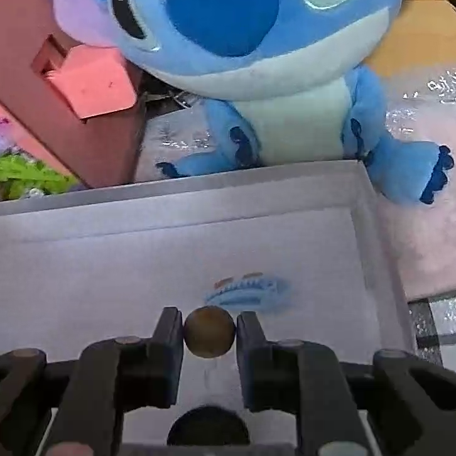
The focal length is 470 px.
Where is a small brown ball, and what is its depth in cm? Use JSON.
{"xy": [210, 331], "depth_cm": 12.9}
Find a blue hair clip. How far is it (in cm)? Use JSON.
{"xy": [245, 294], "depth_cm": 20.6}
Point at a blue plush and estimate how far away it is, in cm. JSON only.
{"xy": [250, 15], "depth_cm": 17.0}
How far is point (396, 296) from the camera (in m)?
0.172
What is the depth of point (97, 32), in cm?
24.4
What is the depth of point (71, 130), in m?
0.253
